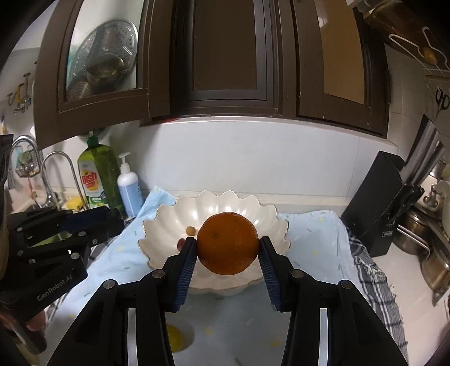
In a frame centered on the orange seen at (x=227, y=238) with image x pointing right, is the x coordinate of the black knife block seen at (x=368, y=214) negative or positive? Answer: positive
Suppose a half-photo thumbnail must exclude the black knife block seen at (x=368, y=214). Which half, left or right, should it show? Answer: left
